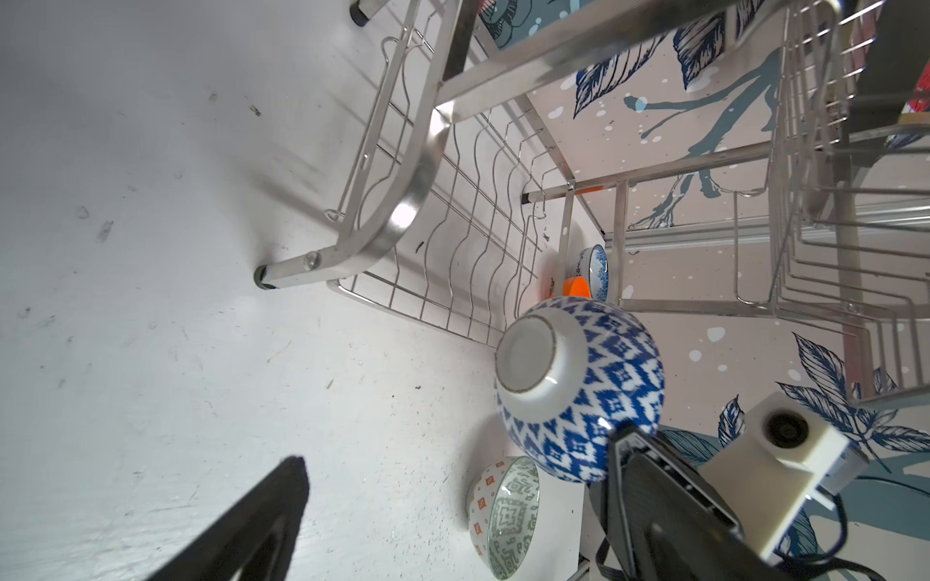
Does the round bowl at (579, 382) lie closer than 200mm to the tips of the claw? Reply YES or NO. YES.
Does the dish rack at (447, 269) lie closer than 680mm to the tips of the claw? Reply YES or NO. YES.
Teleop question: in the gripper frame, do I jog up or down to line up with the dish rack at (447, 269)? Down.
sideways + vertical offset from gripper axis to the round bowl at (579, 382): Right by 66mm, down by 38mm.
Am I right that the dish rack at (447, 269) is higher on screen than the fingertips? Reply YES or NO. YES.
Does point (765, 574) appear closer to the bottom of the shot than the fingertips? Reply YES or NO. YES.
